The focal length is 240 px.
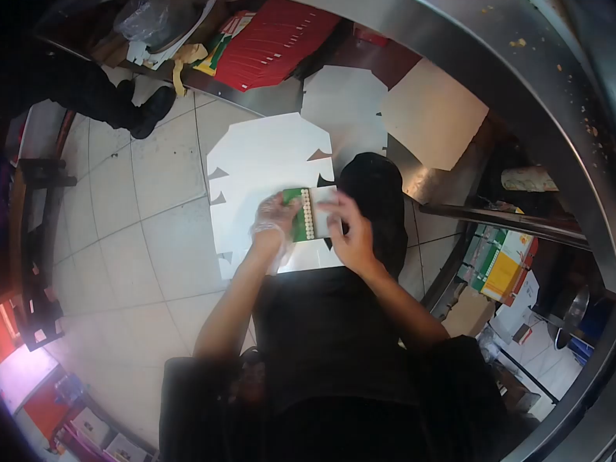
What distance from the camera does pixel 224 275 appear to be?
505 millimetres

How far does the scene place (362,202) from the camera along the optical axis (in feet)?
1.843

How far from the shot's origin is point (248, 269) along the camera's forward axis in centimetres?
40.1

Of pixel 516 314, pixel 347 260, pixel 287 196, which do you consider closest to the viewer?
pixel 347 260

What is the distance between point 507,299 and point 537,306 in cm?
41.6

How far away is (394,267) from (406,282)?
1.480 ft

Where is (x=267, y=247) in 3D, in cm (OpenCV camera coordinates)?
(-7.1, 2.8, 41.2)

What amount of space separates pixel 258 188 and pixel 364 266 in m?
0.269

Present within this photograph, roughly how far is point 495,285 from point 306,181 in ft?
2.460

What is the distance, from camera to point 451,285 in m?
0.756

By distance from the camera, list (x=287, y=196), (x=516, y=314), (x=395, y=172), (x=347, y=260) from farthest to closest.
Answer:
(x=516, y=314) → (x=395, y=172) → (x=287, y=196) → (x=347, y=260)

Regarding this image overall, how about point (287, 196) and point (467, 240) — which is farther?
point (467, 240)

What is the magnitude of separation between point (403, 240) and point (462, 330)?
1.687 feet

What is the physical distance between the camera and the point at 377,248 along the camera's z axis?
545 mm

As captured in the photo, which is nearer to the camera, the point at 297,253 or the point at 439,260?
the point at 297,253

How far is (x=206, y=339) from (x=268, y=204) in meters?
0.273

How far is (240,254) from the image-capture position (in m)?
0.501

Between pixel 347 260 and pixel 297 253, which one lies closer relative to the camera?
pixel 347 260

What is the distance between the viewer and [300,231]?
1.555 feet

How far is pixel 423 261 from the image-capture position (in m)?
0.917

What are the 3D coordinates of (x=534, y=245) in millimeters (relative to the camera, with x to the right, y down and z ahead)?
(880, 45, 622)

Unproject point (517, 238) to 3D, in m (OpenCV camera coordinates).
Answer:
(0.739, 0.020, 0.609)

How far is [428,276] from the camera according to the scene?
2.999ft
